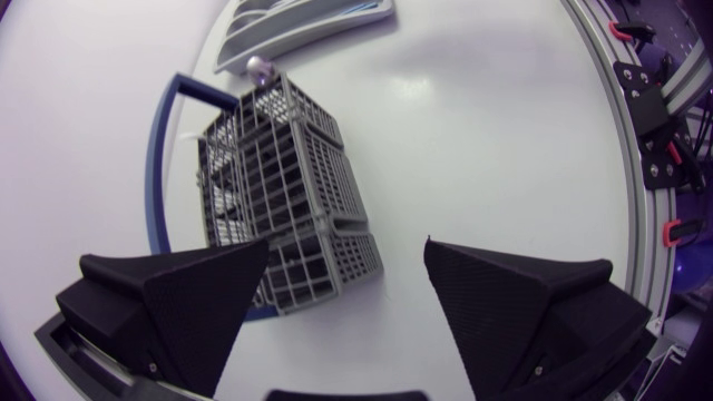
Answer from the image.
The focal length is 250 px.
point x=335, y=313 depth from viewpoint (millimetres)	288
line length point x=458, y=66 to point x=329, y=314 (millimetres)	359
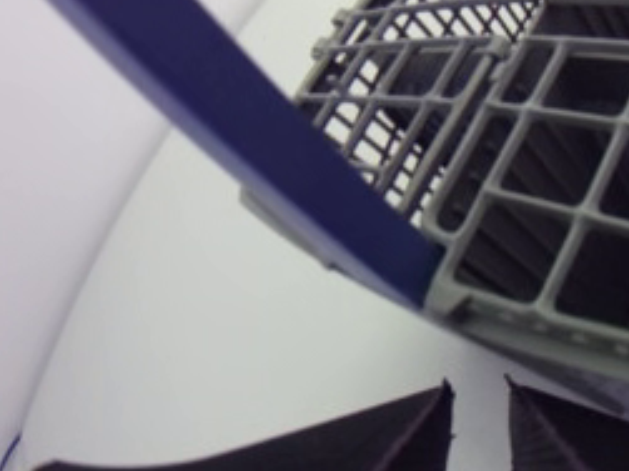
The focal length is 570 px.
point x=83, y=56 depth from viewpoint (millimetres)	558
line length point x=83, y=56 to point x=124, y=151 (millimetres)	117
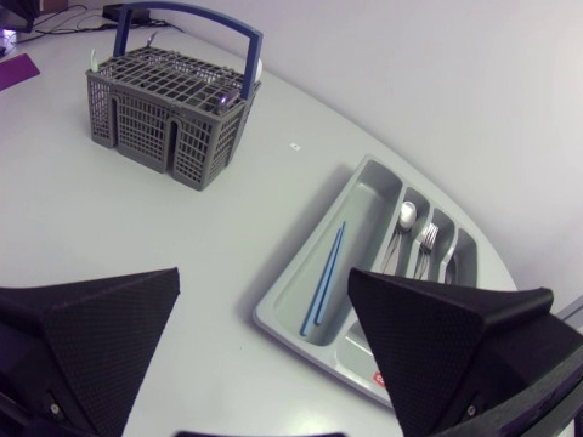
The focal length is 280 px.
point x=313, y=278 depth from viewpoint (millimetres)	333
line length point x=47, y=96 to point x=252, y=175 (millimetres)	467
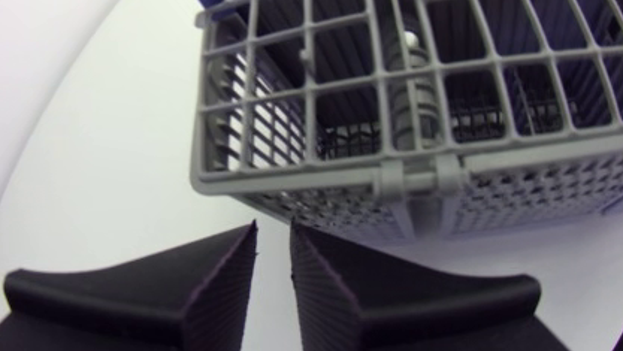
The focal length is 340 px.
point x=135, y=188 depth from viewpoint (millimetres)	260
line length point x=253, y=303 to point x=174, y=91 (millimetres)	203
